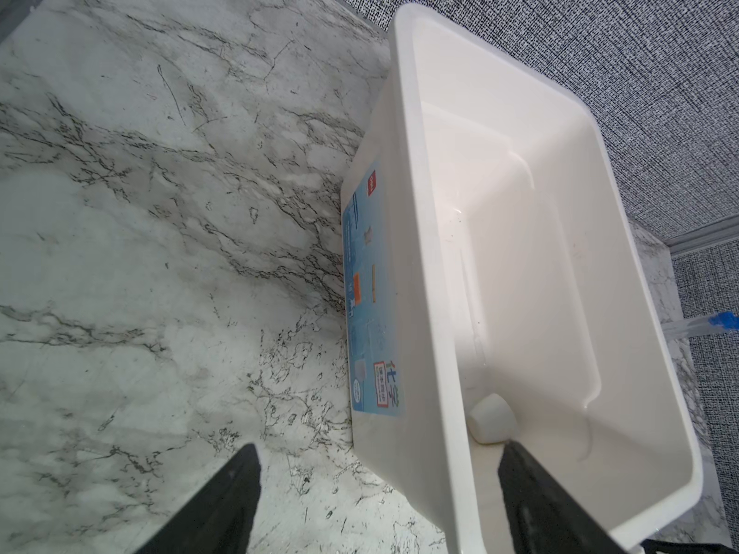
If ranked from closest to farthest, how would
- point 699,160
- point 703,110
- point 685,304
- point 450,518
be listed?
point 450,518, point 703,110, point 699,160, point 685,304

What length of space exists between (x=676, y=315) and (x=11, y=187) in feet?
3.40

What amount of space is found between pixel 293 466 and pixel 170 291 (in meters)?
0.17

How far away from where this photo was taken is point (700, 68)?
47.0 centimetres

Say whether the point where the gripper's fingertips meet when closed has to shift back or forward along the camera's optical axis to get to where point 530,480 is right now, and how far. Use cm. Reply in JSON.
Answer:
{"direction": "back", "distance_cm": 1.9}

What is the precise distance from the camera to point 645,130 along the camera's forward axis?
0.57 meters

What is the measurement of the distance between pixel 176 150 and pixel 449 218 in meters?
0.31

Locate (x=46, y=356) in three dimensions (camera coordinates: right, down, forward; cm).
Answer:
(-21.5, 5.0, 21.2)

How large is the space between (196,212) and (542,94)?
328mm

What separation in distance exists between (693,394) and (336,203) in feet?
2.61

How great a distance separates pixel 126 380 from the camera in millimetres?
226

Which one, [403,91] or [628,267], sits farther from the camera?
[628,267]

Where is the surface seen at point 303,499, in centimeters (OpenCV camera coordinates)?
(-5.4, 17.1, 25.2)

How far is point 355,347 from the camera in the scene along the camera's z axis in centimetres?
27.2

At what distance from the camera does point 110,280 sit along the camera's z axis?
23.9 centimetres

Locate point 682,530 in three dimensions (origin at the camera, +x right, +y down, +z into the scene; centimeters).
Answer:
(49.4, 37.5, 46.2)

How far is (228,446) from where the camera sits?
0.24 metres

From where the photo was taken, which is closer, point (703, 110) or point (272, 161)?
point (272, 161)

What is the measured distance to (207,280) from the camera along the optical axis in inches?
10.55

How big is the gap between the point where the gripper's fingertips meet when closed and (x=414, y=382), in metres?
0.08

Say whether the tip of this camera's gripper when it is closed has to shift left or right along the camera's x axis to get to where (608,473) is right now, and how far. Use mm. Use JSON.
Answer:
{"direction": "right", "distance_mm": 185}

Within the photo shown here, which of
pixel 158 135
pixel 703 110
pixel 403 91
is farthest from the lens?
pixel 703 110

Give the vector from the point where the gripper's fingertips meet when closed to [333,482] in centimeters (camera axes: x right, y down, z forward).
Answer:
(-3.3, 11.4, 17.2)

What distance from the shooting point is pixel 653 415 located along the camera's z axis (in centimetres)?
23.7

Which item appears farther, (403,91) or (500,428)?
(500,428)

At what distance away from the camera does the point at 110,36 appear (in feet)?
0.96

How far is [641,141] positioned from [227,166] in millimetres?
729
